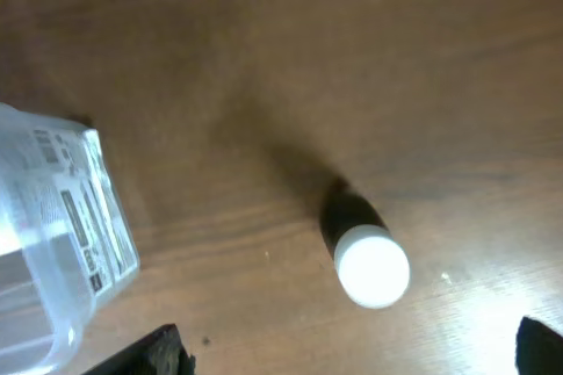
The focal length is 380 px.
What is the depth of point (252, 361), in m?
0.29
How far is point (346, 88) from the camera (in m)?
0.27
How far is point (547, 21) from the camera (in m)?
0.27
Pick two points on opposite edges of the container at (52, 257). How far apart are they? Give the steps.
Real size ~ 13.5 cm
Edges: (52, 117), (52, 369)
Size in pixels = 369 - 117 = 252 px
